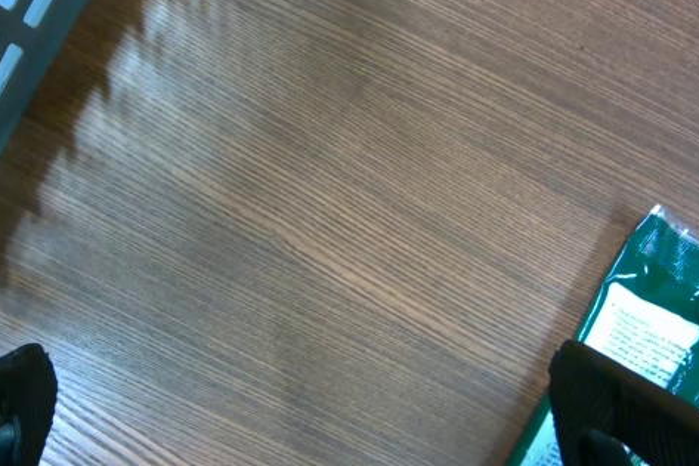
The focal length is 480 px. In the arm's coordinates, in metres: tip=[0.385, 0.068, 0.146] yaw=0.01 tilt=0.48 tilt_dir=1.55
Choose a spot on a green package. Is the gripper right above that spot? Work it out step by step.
Green package: at (680, 320)
Where the gripper would land: (298, 271)
Gap right in the image ≈ 0.203 m
Gap up in the image ≈ -0.024 m
Image right, in the arm's axes = (cos(yaw), sin(yaw)) = (cos(0.01), sin(0.01)) = (1.000, 0.010)
Image up, in the arm's axes = (-sin(yaw), cos(yaw)) = (-0.010, 1.000)
Move = gap right * image right + gap up * image up = 0.203 * (1.000, 0.010) + (-0.024) * (-0.010, 1.000) = (0.203, -0.022) m
Target = tip + move = (0.385, 0.068) + (0.203, -0.022) = (0.588, 0.046) m
Distance to move = sqrt(0.203^2 + (-0.022)^2) = 0.204 m
Lined up (within 0.02 m)? 0.204 >= 0.02, so no
